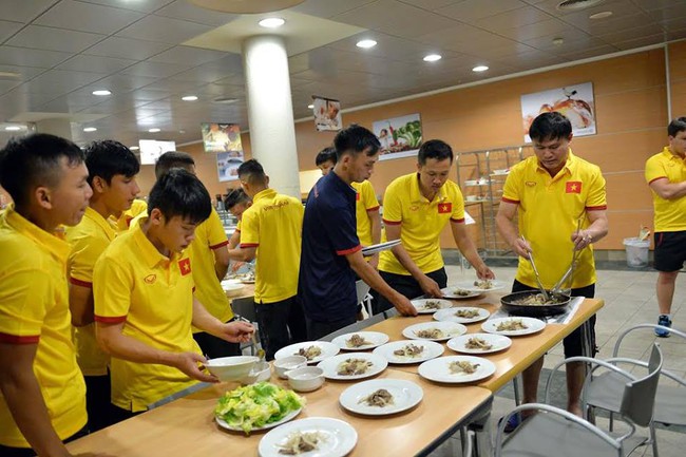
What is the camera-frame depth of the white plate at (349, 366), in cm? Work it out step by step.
Edges: (318, 366), (386, 360)
Physical size parallel to the image plane ≈ 24.7 cm
Size in the image = √((386 - 318)² + (366 - 360)²) = 68 px
Focal length ≈ 520 px
Distance = focal length · physical size / size in the image = 520 · 24.7 / 68 = 188.9 cm
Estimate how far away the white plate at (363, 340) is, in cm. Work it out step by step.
Edges: (331, 342), (389, 338)
Physical size parallel to the image plane ≈ 24.4 cm
Size in the image = √((389 - 331)² + (342 - 338)²) = 58 px
Distance = focal length · physical size / size in the image = 520 · 24.4 / 58 = 218.8 cm
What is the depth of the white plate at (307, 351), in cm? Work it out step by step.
Edges: (274, 355), (339, 350)
Physical size parallel to the image plane ≈ 26.2 cm
Size in the image = √((339 - 274)² + (355 - 350)²) = 65 px
Distance = focal length · physical size / size in the image = 520 · 26.2 / 65 = 209.6 cm
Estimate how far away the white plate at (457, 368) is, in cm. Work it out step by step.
Edges: (417, 369), (496, 369)
Physical size parallel to the image plane ≈ 26.5 cm
Size in the image = 496 - 417 = 79 px
Distance = focal length · physical size / size in the image = 520 · 26.5 / 79 = 174.4 cm
